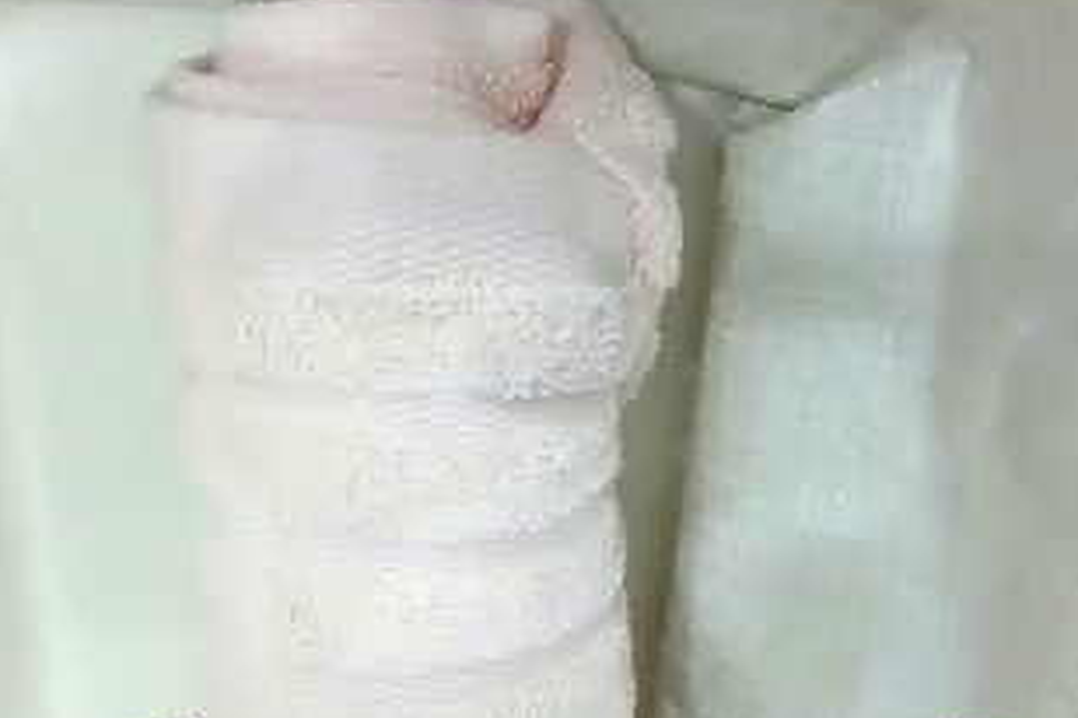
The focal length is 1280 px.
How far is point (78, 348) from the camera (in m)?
0.21
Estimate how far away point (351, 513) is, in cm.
16.0
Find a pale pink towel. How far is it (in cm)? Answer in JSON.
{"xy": [414, 642], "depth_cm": 16.6}
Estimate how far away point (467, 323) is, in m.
0.15
